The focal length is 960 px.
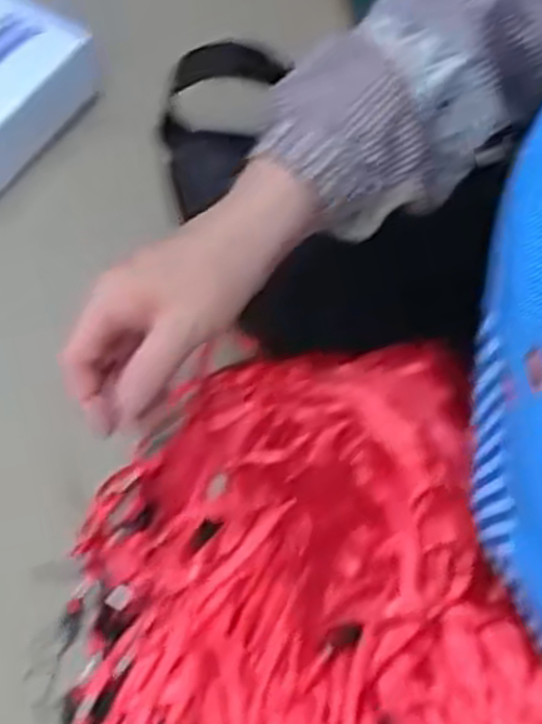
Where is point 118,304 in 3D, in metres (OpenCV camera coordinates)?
(-0.071, -0.026, 0.436)

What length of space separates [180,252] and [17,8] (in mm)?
318

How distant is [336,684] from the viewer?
505 mm

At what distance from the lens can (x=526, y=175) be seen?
34.9 centimetres

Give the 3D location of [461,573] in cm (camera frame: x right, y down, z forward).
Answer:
(9.7, 11.1, 52.6)

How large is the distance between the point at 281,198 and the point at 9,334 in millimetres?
291

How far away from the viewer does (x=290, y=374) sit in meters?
0.58

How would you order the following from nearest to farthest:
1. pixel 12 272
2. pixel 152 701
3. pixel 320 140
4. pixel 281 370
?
pixel 320 140 → pixel 152 701 → pixel 281 370 → pixel 12 272

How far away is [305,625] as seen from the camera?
20.37 inches

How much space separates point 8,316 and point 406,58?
1.117ft

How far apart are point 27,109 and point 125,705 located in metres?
0.38

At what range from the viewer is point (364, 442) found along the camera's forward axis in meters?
0.56

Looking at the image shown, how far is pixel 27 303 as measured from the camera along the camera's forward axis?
2.165 ft

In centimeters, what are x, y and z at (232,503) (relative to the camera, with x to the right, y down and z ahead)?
(-2.3, 8.0, 54.6)

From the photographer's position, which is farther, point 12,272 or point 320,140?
point 12,272

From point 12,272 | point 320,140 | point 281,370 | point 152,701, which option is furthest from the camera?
point 12,272

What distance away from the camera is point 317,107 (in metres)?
0.45

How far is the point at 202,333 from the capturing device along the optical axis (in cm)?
44.7

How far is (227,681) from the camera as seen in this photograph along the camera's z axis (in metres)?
0.50

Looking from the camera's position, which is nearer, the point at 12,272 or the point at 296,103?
the point at 296,103

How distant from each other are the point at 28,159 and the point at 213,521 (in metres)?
0.28

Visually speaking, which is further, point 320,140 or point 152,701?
point 152,701

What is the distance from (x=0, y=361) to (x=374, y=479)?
0.901ft
